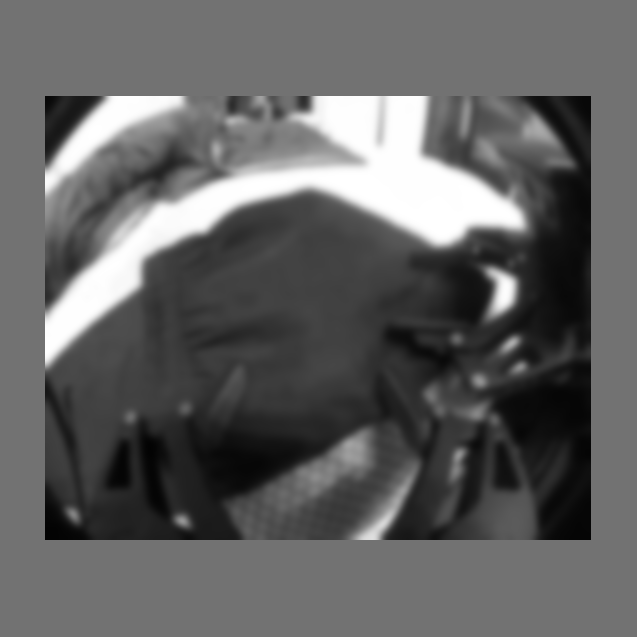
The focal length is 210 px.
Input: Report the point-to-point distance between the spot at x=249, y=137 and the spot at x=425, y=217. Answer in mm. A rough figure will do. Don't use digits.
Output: seven hundred eighty-six millimetres
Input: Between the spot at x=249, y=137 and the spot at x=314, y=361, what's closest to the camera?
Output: the spot at x=314, y=361
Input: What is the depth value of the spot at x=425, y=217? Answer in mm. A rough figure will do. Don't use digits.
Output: two hundred sixty-four millimetres
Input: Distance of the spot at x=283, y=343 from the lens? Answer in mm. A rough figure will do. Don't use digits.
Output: one hundred forty-five millimetres
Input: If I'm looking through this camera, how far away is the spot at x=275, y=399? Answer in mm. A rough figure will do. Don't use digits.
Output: one hundred twenty millimetres
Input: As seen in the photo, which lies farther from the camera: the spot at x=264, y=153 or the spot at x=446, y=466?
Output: the spot at x=264, y=153
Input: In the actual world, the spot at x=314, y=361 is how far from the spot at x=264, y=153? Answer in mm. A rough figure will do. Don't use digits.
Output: six hundred fifty-two millimetres
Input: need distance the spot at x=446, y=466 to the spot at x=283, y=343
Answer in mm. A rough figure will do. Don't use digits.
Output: one hundred twenty-two millimetres
